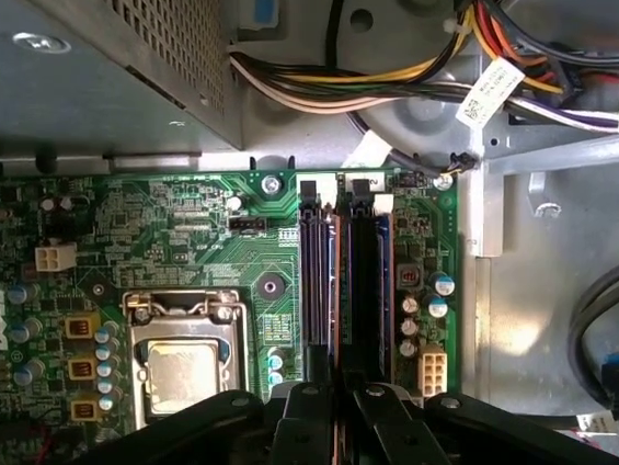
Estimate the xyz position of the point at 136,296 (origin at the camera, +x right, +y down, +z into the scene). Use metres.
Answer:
(-0.074, 0.027, 0.183)

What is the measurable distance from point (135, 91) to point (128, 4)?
1.6 cm

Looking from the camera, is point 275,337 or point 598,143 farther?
point 275,337

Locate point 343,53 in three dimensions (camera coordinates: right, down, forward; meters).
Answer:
(0.015, -0.078, 0.188)

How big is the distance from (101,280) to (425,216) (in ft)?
0.47

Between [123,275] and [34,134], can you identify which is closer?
[34,134]

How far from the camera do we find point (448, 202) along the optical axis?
0.18 m

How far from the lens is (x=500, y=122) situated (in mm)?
187

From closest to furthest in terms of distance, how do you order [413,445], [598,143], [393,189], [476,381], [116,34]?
[116,34] → [413,445] → [598,143] → [393,189] → [476,381]

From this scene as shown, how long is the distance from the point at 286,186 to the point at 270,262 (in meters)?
0.03

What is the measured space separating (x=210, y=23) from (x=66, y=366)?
0.515 ft

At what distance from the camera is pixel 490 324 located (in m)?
0.21

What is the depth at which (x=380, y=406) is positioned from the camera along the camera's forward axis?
0.11 m

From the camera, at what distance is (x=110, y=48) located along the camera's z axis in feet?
0.20

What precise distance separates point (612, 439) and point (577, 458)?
0.13 meters

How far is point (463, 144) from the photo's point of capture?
0.631ft

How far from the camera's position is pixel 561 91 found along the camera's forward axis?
0.16 metres

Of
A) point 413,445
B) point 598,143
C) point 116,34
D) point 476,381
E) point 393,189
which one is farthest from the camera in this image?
point 476,381

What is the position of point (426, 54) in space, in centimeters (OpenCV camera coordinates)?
(5.1, -7.8, 18.9)

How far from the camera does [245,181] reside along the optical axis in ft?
0.60

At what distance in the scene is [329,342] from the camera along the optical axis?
16.7 cm

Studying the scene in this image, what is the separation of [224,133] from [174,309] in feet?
0.27

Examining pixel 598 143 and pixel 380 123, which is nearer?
pixel 598 143
